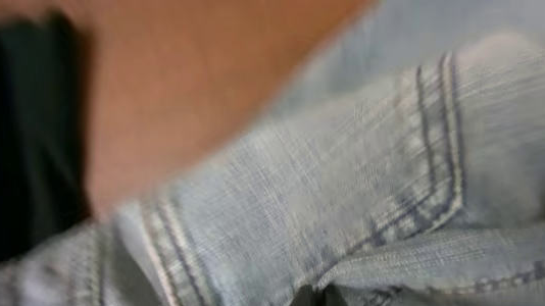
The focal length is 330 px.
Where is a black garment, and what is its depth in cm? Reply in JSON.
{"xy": [41, 205], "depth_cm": 19.5}
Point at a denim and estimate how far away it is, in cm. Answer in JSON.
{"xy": [440, 193], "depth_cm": 16.8}
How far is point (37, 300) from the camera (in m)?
0.193
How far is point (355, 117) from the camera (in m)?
0.178
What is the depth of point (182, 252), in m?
0.188
